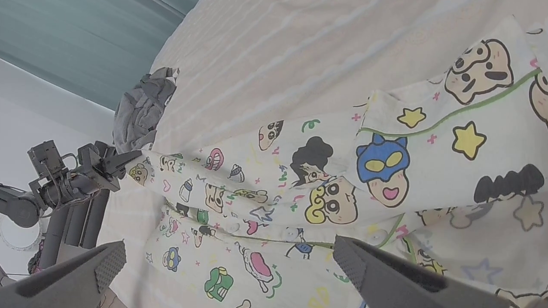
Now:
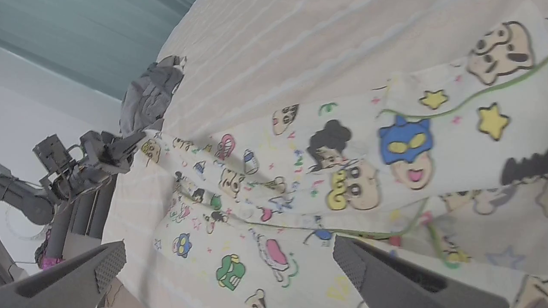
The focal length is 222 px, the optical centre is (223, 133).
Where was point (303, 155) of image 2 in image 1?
[287, 170]
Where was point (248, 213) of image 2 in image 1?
[235, 227]
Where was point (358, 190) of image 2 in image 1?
[336, 206]
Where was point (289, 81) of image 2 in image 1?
[275, 96]
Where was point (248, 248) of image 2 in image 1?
[235, 261]
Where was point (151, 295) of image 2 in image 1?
[144, 306]
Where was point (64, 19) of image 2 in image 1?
[59, 29]
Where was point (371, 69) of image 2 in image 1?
[352, 86]
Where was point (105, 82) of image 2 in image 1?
[99, 92]
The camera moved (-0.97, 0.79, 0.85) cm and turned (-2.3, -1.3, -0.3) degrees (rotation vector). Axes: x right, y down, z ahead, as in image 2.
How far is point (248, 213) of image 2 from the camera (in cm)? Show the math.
In image 1: (235, 227)
Lens distortion: small
Corrected for the turn = (235, 227) rotated by (2.3, 1.3, 0.3) degrees = (239, 217)
Disparity in x = 239 - 248 = -9 px, too small to triangulate
Depth by eye ≈ 25.7 cm
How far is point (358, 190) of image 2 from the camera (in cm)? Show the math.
In image 1: (336, 206)
Lens distortion: too large to triangulate
Depth by eye ≈ 14.3 cm
